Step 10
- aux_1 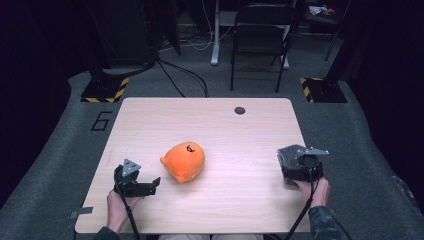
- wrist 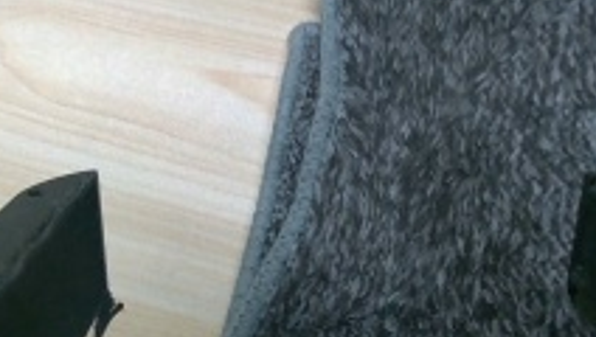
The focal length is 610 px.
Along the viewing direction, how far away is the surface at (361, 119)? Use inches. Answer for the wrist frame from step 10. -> 6.5 inches.
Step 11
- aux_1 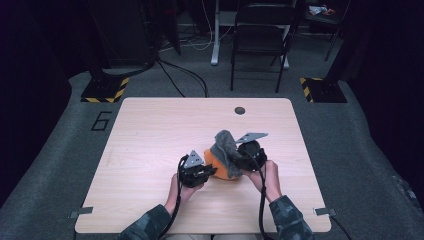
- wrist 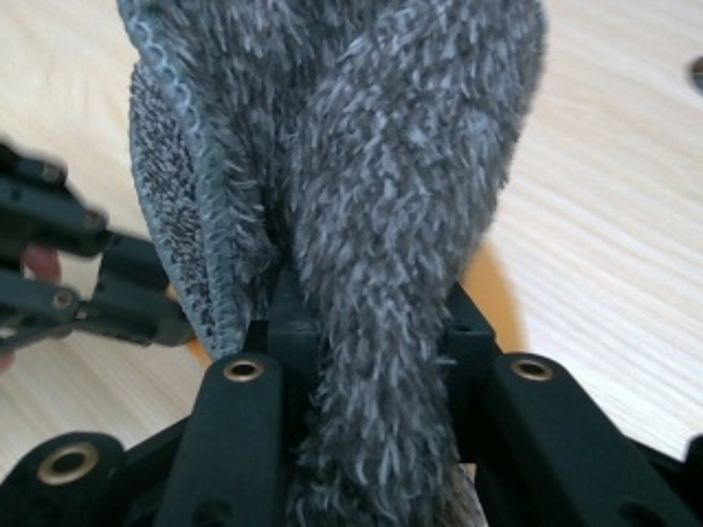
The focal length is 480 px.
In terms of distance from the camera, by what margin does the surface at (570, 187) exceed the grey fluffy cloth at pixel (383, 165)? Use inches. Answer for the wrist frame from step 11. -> 8.1 inches.
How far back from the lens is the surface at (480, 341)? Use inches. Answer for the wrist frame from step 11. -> 3.0 inches.
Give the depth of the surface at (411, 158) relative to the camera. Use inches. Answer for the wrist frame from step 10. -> 6.3 inches.
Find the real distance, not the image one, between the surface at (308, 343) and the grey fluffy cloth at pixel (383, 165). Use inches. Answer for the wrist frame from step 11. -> 1.2 inches.
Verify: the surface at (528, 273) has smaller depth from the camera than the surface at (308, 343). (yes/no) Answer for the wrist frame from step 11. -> No.
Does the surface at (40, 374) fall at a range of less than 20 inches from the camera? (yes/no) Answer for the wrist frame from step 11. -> Yes.
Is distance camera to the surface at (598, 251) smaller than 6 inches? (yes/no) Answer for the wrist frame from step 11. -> No.
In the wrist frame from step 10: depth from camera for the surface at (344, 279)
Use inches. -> 6.0 inches.
